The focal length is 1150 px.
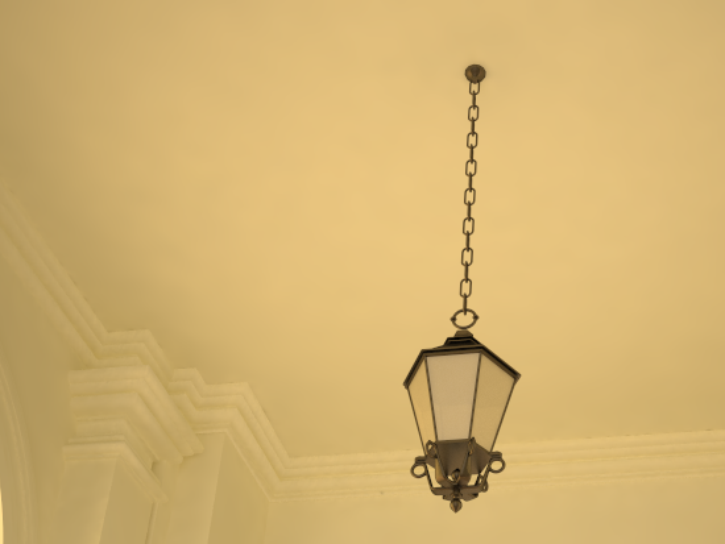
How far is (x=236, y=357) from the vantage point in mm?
8113

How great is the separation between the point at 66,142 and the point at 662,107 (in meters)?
3.20

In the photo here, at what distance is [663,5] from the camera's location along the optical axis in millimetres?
5763

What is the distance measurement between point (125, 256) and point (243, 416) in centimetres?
160

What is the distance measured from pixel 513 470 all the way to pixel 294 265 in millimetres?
2448

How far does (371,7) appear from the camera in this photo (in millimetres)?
5950

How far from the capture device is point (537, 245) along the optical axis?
7.03 metres

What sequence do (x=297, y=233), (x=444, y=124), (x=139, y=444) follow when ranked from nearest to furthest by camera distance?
1. (x=444, y=124)
2. (x=297, y=233)
3. (x=139, y=444)

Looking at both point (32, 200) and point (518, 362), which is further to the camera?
point (518, 362)

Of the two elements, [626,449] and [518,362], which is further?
[626,449]

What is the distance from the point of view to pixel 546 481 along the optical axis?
851 centimetres

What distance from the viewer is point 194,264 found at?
7437mm

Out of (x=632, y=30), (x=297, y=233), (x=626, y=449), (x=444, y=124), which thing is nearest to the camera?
(x=632, y=30)

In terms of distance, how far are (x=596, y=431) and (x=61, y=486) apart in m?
3.77

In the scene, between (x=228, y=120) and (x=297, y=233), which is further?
(x=297, y=233)

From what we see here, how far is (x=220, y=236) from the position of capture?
723 cm

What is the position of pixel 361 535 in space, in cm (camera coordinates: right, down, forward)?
(-2, 197, 863)

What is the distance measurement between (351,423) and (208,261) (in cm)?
186

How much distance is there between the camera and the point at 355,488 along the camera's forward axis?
29.0 feet

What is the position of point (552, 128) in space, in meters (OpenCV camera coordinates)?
(1.01, -0.74, 6.37)

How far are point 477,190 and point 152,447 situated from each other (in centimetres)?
289

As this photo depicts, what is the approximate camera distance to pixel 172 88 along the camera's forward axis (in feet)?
21.1

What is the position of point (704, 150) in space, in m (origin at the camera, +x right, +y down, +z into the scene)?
(1.83, -0.65, 6.37)
